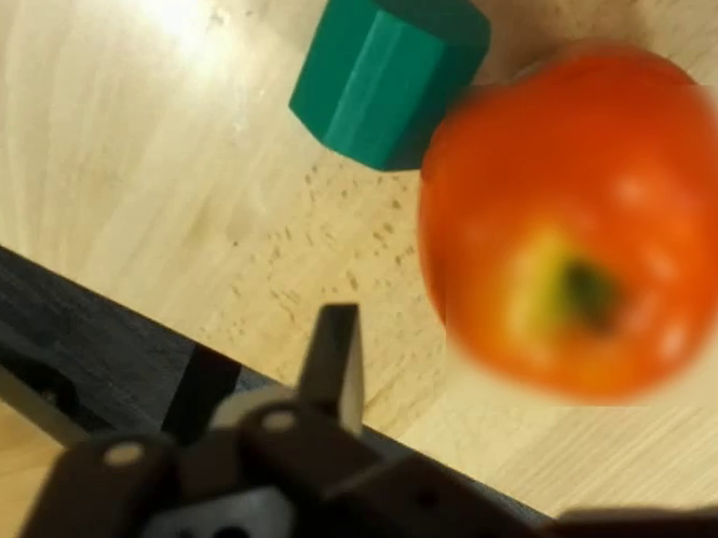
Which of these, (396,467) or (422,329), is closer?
(396,467)

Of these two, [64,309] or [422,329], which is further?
[64,309]

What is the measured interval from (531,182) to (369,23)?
5.5cm

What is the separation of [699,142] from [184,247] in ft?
0.610

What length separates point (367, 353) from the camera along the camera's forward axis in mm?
294

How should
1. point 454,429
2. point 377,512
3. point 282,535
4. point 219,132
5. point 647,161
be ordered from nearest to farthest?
point 377,512 < point 282,535 < point 647,161 < point 219,132 < point 454,429

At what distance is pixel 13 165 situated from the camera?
0.919 ft

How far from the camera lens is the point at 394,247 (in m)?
0.268

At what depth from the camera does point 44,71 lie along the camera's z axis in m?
0.259

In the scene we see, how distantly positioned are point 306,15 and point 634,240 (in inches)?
5.04

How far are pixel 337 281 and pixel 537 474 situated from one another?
0.118 metres

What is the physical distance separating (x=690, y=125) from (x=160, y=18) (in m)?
0.158

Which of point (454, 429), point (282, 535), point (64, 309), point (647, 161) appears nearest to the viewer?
point (282, 535)

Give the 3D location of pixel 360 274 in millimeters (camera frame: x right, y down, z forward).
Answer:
(1, 2, 276)

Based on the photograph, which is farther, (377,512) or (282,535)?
(282,535)

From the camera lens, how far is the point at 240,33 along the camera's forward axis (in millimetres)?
239

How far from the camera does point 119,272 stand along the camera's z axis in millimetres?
296

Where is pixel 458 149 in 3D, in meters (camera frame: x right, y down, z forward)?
(0.021, -0.025, 0.167)

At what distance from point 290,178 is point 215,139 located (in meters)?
0.026

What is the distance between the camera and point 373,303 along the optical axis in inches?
11.11

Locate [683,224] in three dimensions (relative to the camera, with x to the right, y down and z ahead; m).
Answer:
(0.062, -0.009, 0.144)

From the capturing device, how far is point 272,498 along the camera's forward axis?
104 mm

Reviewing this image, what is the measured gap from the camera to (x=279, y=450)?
10.3 cm
